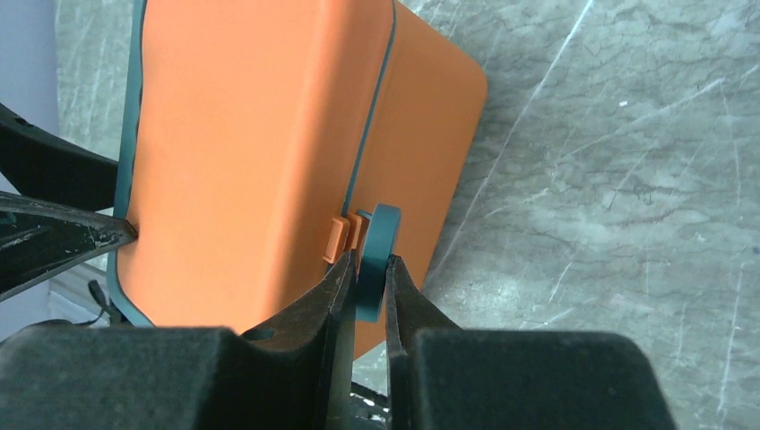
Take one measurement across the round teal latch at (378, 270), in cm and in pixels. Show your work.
True span ~ 4.0 cm
Opposite edges: (378, 319), (379, 203)
Span in the image = sqrt((379 - 378)**2 + (319 - 203)**2) = 116 px
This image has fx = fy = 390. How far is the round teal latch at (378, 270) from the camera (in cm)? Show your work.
Distance = focal length * true span / span in the image = 390 * 4.0 / 116 = 13.4 cm
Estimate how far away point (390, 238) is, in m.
0.14
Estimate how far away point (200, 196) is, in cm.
18.1
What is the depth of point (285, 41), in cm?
14.6
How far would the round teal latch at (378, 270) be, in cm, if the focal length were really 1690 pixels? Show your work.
Distance = focal length * true span / span in the image = 1690 * 4.0 / 116 = 58.3 cm
